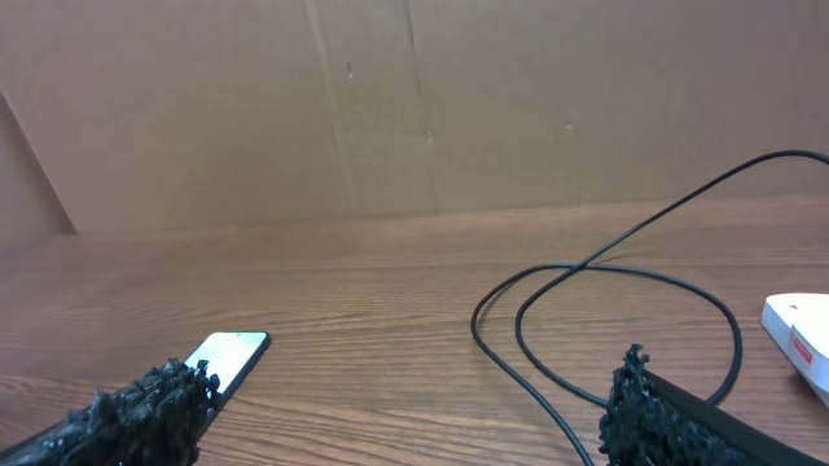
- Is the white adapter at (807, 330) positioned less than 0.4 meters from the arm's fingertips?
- yes
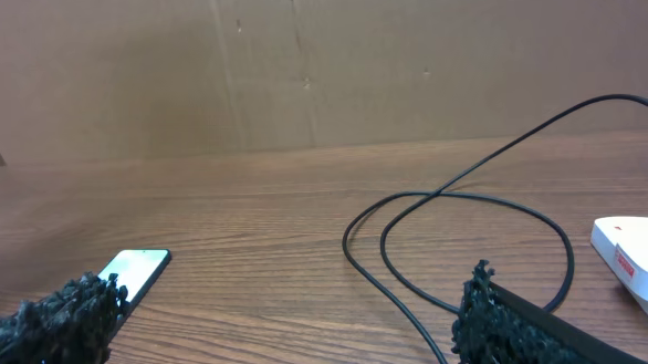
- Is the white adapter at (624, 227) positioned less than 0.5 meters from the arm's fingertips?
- yes
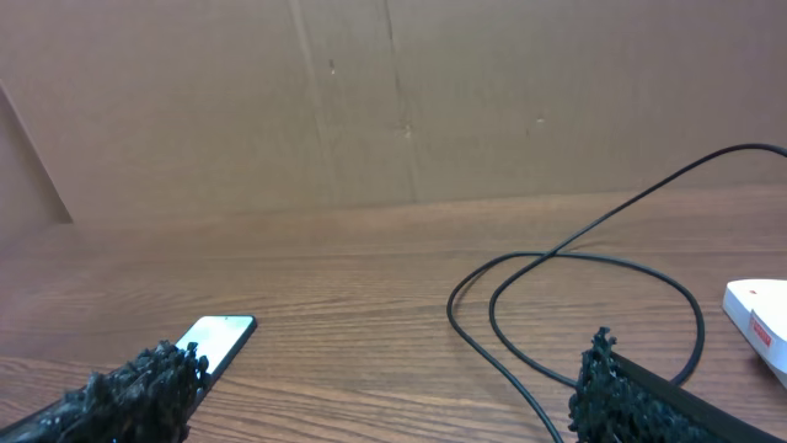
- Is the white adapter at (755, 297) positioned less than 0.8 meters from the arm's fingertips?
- yes
